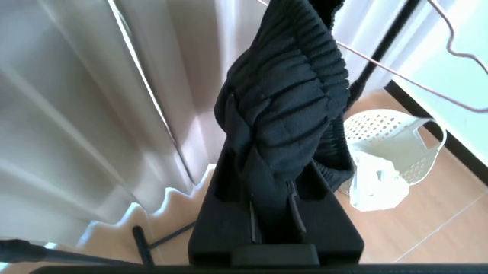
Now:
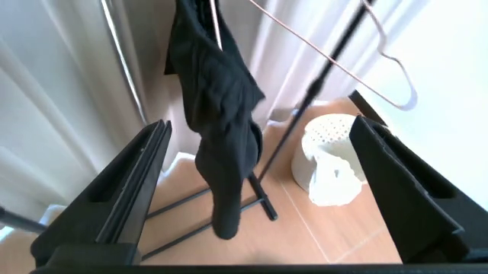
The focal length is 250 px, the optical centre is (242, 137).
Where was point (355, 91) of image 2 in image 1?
[391, 81]
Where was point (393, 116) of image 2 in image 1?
[438, 105]
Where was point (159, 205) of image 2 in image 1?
[194, 217]
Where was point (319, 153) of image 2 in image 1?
[357, 153]
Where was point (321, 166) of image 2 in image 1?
[362, 169]
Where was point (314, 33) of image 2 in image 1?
[345, 26]
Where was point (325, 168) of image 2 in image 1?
[367, 171]
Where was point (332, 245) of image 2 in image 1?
[379, 252]
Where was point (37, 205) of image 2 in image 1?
[80, 223]
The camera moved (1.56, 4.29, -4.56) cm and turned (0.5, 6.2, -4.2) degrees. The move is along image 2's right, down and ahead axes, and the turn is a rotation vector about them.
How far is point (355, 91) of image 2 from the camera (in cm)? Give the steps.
Match in image 1: (391, 81)
Lens distortion: small
Corrected for the turn = (391, 81) rotated by (-0.5, -6.2, 4.2) degrees = (360, 96)
Parallax in x = 360 - 355 = 5 px, too small to triangulate
Depth: about 176.5 cm
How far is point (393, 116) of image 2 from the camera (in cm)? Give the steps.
Match in image 1: (438, 105)
Lens distortion: small
Corrected for the turn = (438, 105) rotated by (-0.5, -6.2, 4.2) degrees = (399, 122)
Parallax in x = 399 - 393 = 6 px, too small to triangulate
Depth: about 157.4 cm
